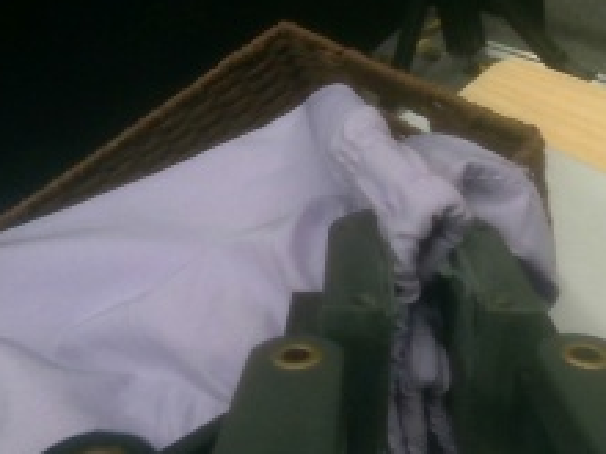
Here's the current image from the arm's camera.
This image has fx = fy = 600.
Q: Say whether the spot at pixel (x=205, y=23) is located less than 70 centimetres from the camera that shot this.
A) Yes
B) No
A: B)
